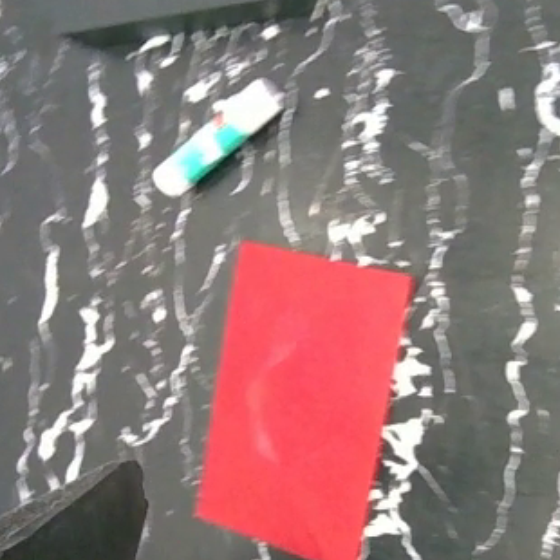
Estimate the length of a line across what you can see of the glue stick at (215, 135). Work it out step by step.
True span ≈ 8.7 cm
Edge pixels: (158, 184), (274, 87)
Span in pixels = sqrt((274 - 158)^2 + (184 - 87)^2) = 151 px
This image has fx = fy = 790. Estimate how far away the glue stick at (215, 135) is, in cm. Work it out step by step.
Distance = focal length * true span / span in pixels = 790 * 8.7 / 151 = 45.5 cm
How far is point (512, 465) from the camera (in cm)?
38.5
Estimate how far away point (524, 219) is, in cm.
37.3
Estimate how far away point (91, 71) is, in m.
0.480
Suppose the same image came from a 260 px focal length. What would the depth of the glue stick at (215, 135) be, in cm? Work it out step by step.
Distance = focal length * true span / span in pixels = 260 * 8.7 / 151 = 15.0 cm
